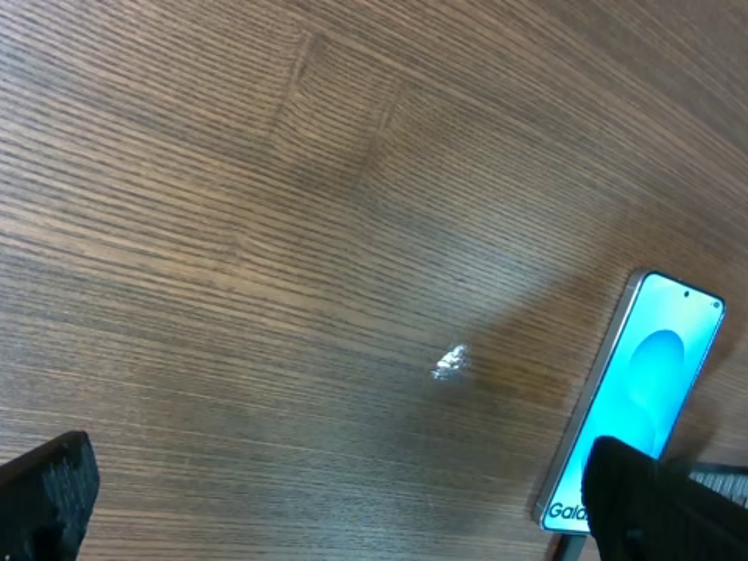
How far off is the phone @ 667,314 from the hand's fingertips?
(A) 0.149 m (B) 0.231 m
(B) 0.231 m
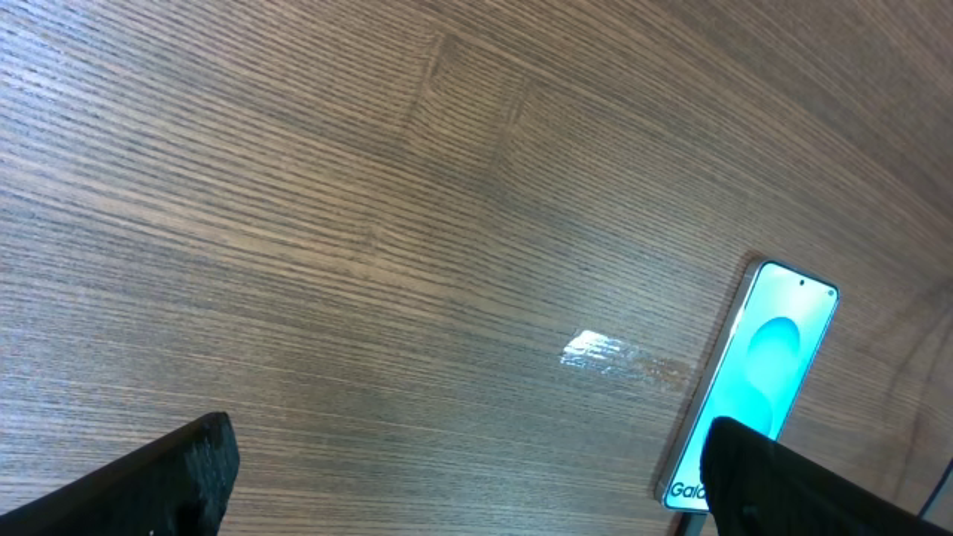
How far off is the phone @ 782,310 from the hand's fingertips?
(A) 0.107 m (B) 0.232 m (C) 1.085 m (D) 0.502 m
(B) 0.232 m
